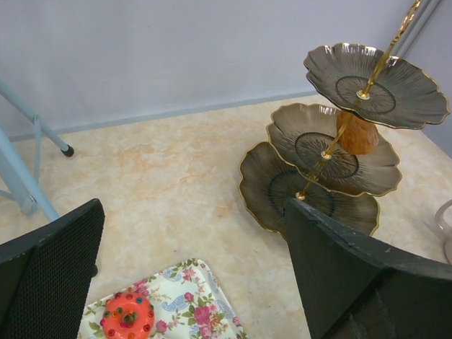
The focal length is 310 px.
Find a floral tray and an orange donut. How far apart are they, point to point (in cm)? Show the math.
Floral tray: at (182, 291), depth ≈ 44.8 cm
Orange donut: at (127, 321), depth ≈ 39.0 cm
Gap across the image ≈ 6.9 cm
Depth gap = 44.8 - 39.0 = 5.8 cm
Straight-line distance = √(gap across the image² + depth gap²) = √(6.9² + 5.8²) = 9.0 cm
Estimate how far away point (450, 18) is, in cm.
68.5
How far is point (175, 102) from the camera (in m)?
0.71
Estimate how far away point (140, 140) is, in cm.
63.9
